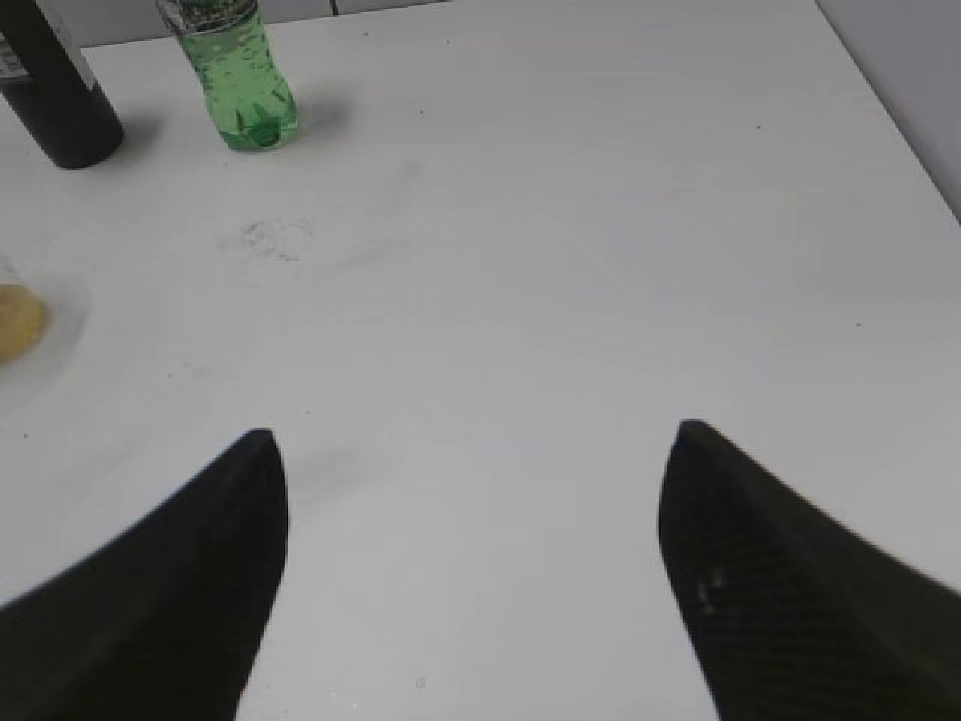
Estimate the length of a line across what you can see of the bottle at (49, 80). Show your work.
True span: about 5.7 cm
Endpoints: (10, 103), (84, 60)
Span in pixels = sqrt((84 - 10)^2 + (103 - 60)^2) = 86 px
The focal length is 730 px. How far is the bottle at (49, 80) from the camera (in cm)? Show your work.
Distance = focal length * true span / span in pixels = 730 * 5.7 / 86 = 48.4 cm
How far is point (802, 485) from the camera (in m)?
0.348
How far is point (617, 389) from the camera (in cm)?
38.9
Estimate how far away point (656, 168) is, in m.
0.490
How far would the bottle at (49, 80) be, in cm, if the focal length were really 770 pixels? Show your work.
Distance = focal length * true span / span in pixels = 770 * 5.7 / 86 = 51.0 cm
